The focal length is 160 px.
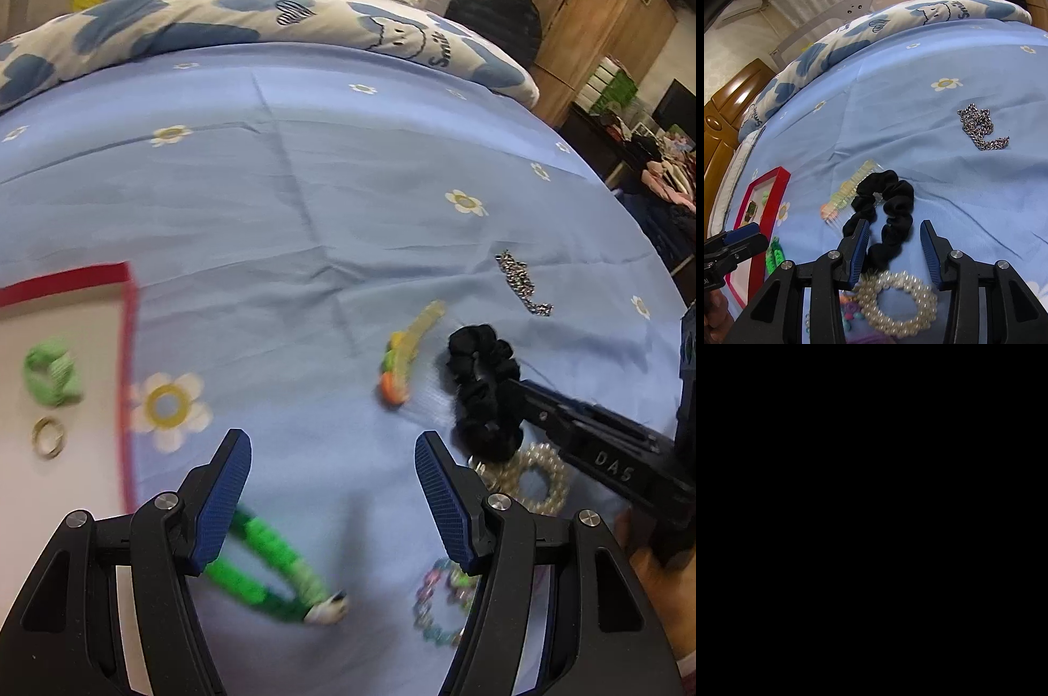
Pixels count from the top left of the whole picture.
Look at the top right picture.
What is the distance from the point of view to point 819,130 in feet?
1.055

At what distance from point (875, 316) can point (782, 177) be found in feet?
0.904

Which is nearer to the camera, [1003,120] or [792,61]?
[1003,120]

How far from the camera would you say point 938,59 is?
27.5 centimetres

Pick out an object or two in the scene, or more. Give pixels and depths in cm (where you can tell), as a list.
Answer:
- black scrunchie [887,203]: 13.0 cm
- pearl bracelet [897,302]
- silver chain [979,127]
- clear comb clip [847,196]
- wooden headboard [709,127]

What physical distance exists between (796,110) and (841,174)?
1.567 feet

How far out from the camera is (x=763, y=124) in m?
0.816

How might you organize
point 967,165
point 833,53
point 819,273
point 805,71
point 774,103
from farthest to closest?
point 774,103
point 805,71
point 833,53
point 967,165
point 819,273

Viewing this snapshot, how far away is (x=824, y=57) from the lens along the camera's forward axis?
63.4 cm

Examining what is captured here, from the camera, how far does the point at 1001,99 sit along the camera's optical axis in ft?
0.495

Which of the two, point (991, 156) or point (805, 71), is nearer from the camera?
point (991, 156)

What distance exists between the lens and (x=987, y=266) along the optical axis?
2.39 inches

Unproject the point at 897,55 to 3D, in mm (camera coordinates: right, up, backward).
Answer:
(52, 338, -382)

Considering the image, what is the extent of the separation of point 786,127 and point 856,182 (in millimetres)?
447

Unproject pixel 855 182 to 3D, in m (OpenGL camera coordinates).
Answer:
(-0.024, -0.011, -0.182)

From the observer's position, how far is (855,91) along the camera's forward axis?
0.343 m

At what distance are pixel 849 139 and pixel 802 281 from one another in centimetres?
20.5

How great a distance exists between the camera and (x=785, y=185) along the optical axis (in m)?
0.277
